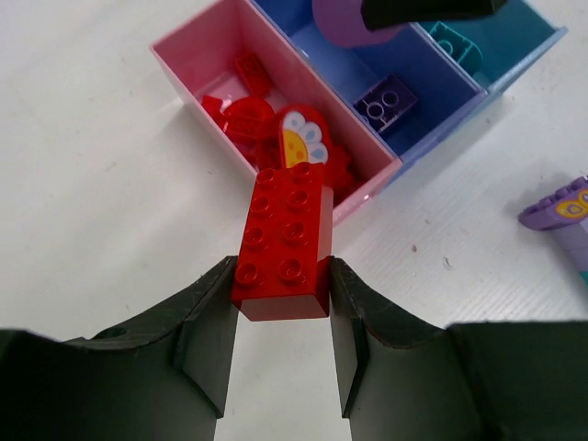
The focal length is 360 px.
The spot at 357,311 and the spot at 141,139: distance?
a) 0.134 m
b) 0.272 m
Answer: b) 0.272 m
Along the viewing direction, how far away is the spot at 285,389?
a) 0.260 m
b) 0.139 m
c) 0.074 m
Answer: a) 0.260 m
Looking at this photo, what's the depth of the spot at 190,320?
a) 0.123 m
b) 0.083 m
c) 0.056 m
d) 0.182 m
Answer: b) 0.083 m
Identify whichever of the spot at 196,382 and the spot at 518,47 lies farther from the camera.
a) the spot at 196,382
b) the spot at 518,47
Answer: b) the spot at 518,47
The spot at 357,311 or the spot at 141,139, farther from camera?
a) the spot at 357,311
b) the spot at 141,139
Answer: b) the spot at 141,139
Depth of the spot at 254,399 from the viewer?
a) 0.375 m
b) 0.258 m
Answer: b) 0.258 m
